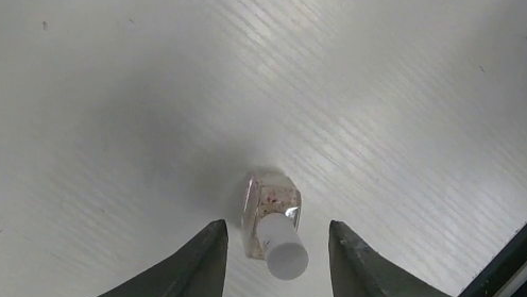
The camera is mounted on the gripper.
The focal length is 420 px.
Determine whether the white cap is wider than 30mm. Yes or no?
no

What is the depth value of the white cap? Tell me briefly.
It's about 155mm away.

